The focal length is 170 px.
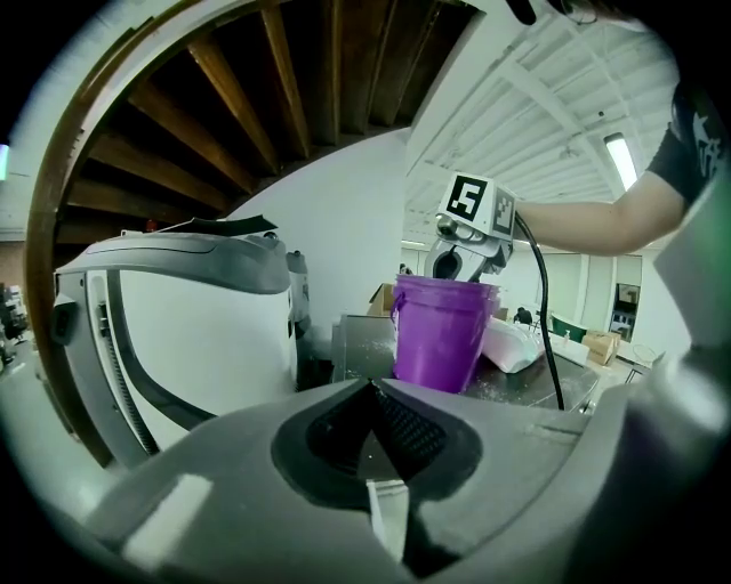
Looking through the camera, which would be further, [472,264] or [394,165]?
[394,165]

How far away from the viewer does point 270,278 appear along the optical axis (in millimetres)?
324

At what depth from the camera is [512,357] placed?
26.1cm

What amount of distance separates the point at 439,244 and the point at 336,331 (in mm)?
977

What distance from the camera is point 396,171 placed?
142.2 cm

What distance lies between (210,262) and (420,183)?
3.157 meters

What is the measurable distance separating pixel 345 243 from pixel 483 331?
1.362 meters

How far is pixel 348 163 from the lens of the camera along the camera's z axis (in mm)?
1300

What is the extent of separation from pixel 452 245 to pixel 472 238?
0.034 metres

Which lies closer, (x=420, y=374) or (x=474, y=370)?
(x=420, y=374)

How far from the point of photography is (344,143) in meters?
1.197

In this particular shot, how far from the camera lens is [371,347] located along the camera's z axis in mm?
374

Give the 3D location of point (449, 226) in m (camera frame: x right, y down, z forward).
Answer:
(0.113, -0.092, 0.215)

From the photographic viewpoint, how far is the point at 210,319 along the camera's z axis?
0.706 feet

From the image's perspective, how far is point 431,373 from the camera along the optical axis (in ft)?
0.724

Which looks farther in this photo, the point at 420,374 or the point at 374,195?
the point at 374,195

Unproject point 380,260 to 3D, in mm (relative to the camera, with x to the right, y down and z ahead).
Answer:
(127, -296, 1548)

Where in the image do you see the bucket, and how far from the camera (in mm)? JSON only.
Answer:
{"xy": [440, 335], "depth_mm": 209}
